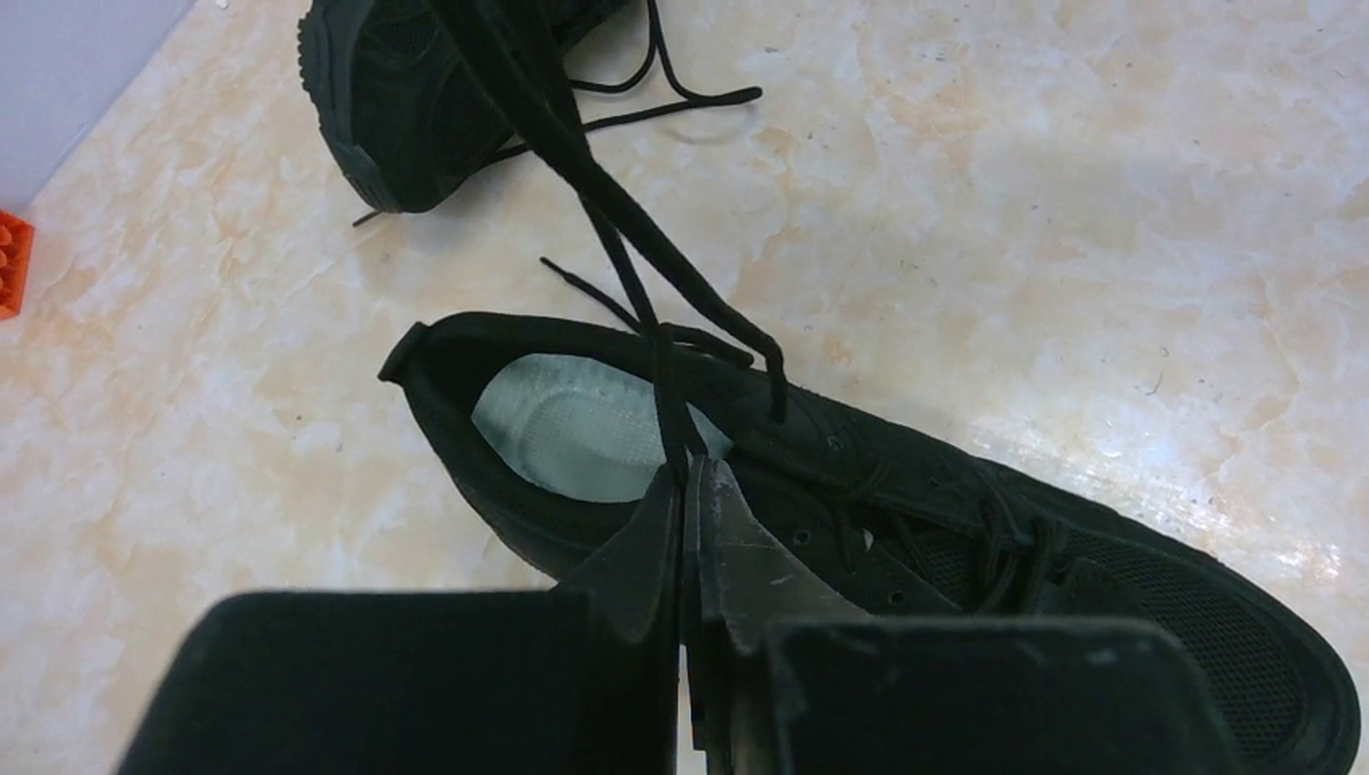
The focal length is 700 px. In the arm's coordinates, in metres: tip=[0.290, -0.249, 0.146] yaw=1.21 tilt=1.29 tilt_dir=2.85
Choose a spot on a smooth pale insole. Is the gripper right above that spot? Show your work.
Smooth pale insole: pixel (562, 415)
Going straight down, the gripper lands at: (776, 572)
Gap right in the image ≈ -0.055 m
Gap up in the image ≈ 0.038 m
Image right, in the arm's axes = (cos(yaw), sin(yaw)) = (cos(1.21), sin(1.21)) = (0.353, 0.936)
Image up, in the arm's axes = (-sin(yaw), cos(yaw)) = (-0.936, 0.353)
Move = gap right * image right + gap up * image up = -0.055 * (0.353, 0.936) + 0.038 * (-0.936, 0.353) = (-0.055, -0.038) m
Goal = tip + move = (0.290, -0.249) + (-0.055, -0.038) = (0.235, -0.287) m
Distance to move = sqrt((-0.055)^2 + (-0.038)^2) = 0.067 m
Lined up (within 0.02 m)? 0.067 >= 0.02, so no
